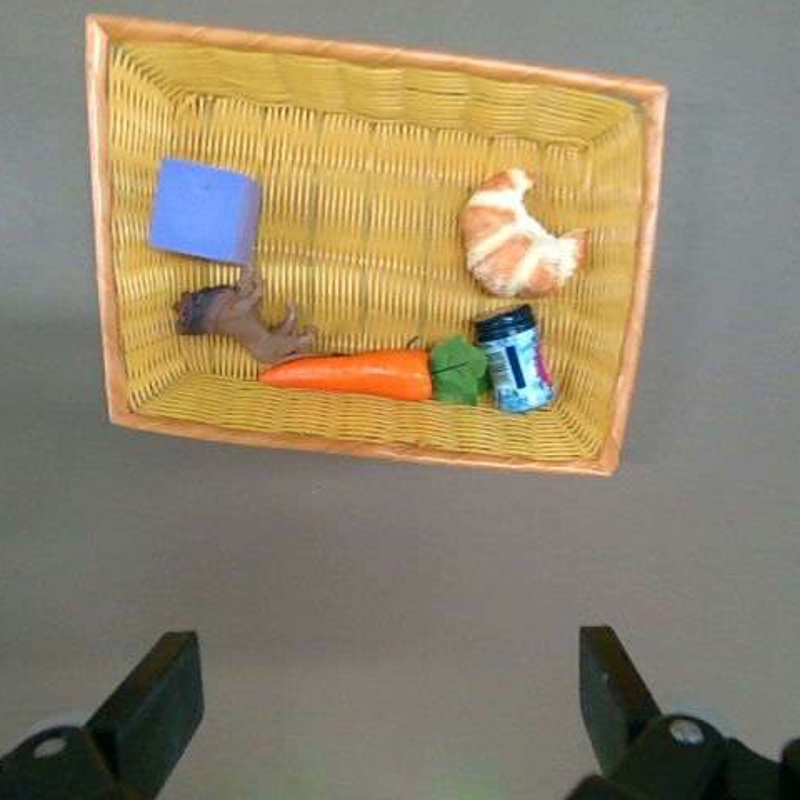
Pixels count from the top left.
sideways alignment to the yellow basket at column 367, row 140 = 3.8 cm to the left
fingers to the yellow basket forward along the gripper's axis = 35.8 cm
Up/down (gripper camera) from the gripper's centerline to the yellow basket = Up
